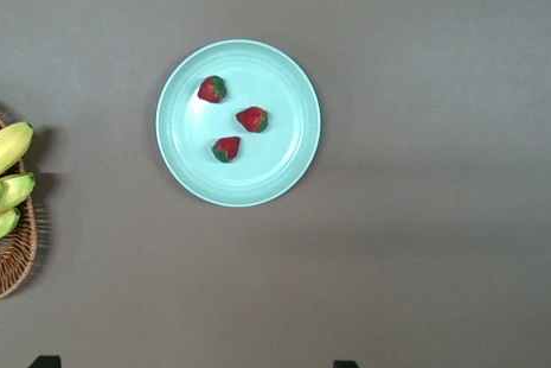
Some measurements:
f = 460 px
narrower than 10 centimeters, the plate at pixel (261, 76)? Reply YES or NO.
NO
